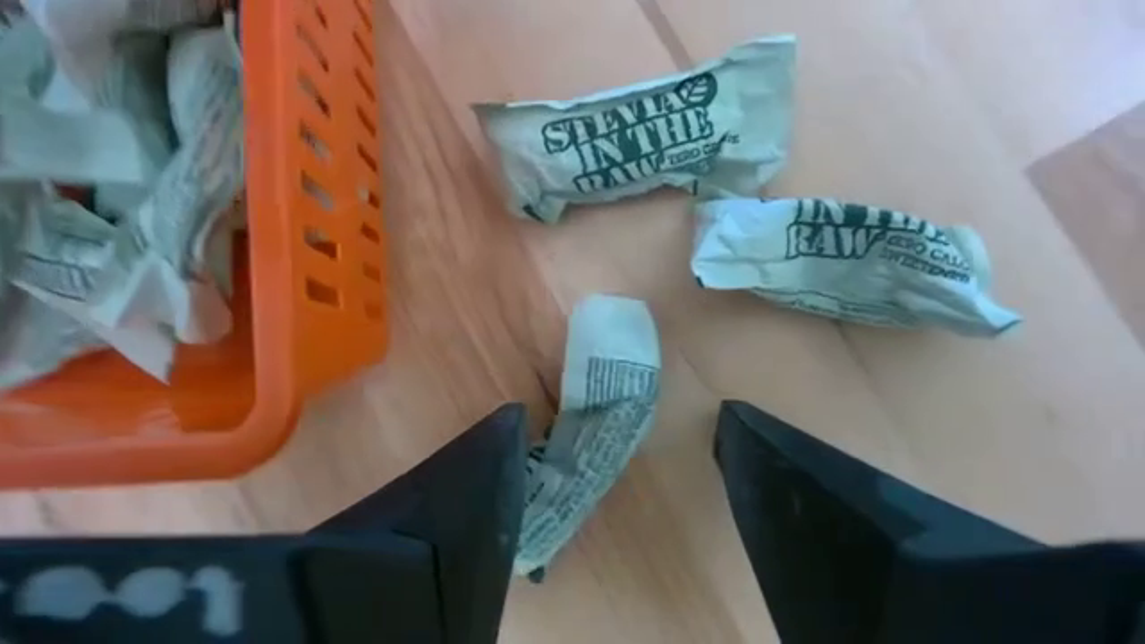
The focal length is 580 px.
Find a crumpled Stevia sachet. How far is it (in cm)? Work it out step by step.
Position in the image: (594, 415)
Edges: (557, 553), (632, 299)
Span in pixels = sqrt((632 - 557)**2 + (553 - 299)**2) = 265 px
Actual span ~ 4.9 cm
Depth = focal length * actual span / span in pixels = 580 * 4.9 / 265 = 10.7 cm
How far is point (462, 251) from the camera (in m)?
0.12
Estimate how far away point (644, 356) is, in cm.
10.4
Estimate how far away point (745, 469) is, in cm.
9.4
